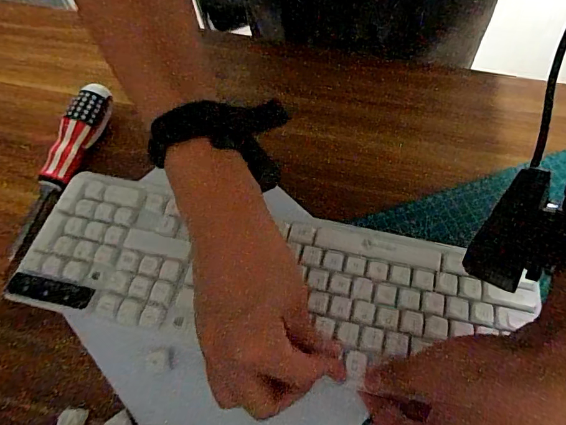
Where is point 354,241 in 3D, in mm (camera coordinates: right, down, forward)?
(63, 25, 325)

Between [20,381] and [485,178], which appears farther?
[20,381]

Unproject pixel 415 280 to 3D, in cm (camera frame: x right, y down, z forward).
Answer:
(11.0, 5.6, 30.2)

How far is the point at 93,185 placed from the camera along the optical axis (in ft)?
1.23

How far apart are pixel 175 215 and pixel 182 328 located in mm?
101

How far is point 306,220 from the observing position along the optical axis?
0.34 m

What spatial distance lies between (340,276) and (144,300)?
162mm

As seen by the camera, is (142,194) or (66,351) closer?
(142,194)

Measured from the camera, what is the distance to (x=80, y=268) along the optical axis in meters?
0.34

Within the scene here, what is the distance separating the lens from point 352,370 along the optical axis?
10.75 inches

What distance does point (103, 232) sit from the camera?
0.35m

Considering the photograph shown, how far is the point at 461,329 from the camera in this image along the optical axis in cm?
27.5

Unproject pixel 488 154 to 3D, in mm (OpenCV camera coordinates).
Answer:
(206, -57, 361)

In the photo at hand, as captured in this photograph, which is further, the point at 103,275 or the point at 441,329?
the point at 103,275

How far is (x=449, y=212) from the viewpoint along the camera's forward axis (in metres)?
0.34

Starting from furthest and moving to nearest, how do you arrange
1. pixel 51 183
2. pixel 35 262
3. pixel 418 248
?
1. pixel 51 183
2. pixel 35 262
3. pixel 418 248

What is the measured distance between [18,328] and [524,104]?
25.75 inches

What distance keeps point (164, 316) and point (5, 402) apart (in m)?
0.34

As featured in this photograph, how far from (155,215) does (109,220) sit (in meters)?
0.04

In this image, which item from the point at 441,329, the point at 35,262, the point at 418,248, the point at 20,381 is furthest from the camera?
the point at 20,381

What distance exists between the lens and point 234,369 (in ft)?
0.83

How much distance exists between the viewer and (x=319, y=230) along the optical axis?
33.3 centimetres

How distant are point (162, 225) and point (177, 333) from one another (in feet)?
0.32
